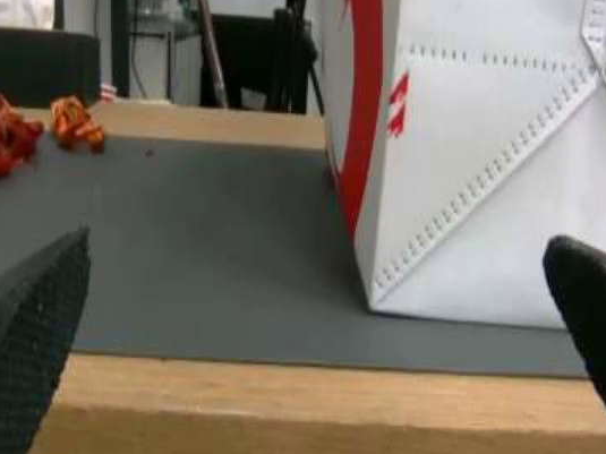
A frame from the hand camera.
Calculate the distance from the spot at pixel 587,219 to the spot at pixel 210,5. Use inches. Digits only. 113.9
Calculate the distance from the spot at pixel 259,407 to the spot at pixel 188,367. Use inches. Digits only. 1.5
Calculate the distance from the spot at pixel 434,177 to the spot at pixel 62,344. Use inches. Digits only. 7.7
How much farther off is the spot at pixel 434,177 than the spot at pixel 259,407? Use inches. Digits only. 2.1
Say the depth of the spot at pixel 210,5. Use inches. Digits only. 115.9
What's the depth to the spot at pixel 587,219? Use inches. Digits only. 10.7
